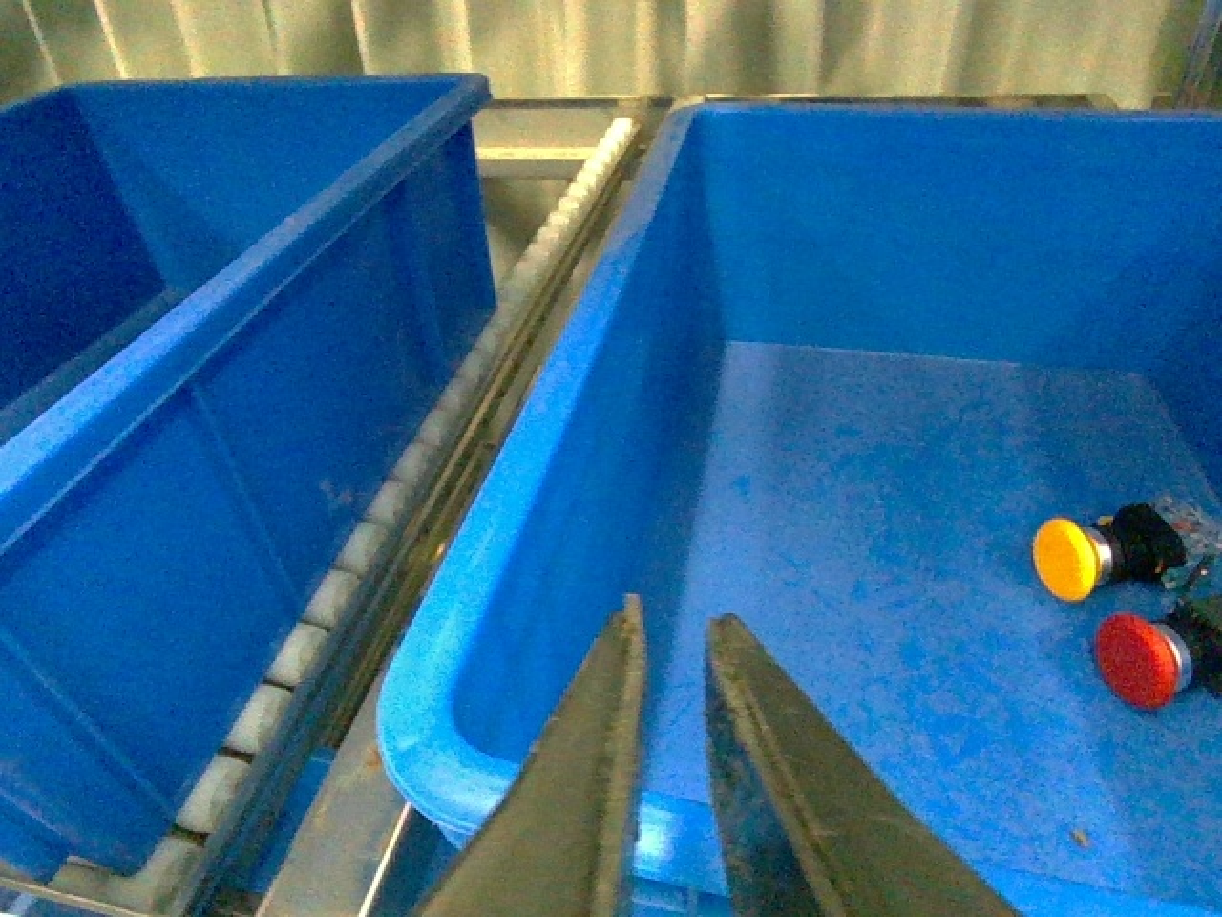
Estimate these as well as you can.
Question: How wide is the red button @ column 1140, row 660 where the fingers would close on it? Give it in centimeters.
Answer: A grasp on the red button @ column 1140, row 660 requires a jaw opening of about 3.1 cm.

Question: How far into the scene is the yellow button @ column 1070, row 558, counting from the camera? Give it in centimeters.
Answer: Looking through the camera, the yellow button @ column 1070, row 558 is about 35.8 cm away.

